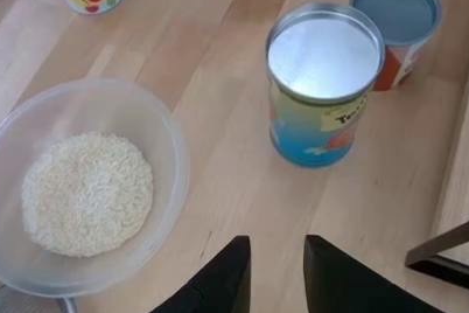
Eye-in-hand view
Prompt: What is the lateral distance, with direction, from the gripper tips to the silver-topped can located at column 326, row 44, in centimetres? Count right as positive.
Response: +3.9

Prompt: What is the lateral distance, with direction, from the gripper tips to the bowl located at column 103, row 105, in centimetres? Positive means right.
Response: -11.8

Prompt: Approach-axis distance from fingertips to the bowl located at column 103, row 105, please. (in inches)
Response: 7.9

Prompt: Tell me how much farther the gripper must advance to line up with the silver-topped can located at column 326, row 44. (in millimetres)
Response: 137

